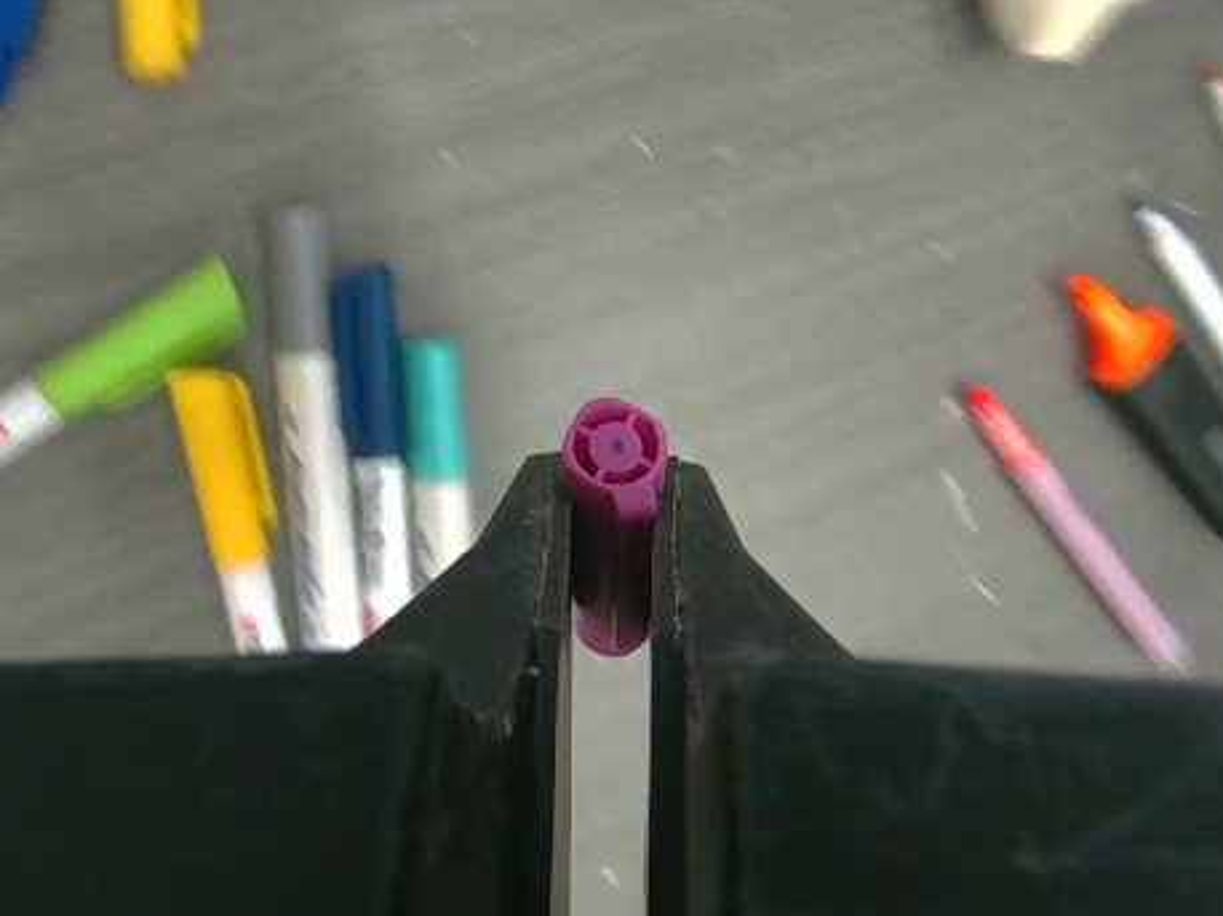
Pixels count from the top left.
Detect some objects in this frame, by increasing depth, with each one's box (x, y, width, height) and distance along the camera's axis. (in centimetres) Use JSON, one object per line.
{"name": "yellow marker", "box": [168, 369, 120, 285], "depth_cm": 20.8}
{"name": "gray marker", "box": [264, 206, 99, 446], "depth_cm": 21.5}
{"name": "blue marker", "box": [331, 264, 83, 366], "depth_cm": 21.8}
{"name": "blue marker cap", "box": [331, 264, 75, 193], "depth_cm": 21.8}
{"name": "blue marker cap", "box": [403, 339, 64, 144], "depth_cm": 22.4}
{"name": "teal marker", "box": [403, 339, 70, 241], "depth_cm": 22.4}
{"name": "pink pencil", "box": [964, 385, 227, 288], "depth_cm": 27.5}
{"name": "orange plastic cap", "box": [1068, 272, 110, 118], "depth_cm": 27.6}

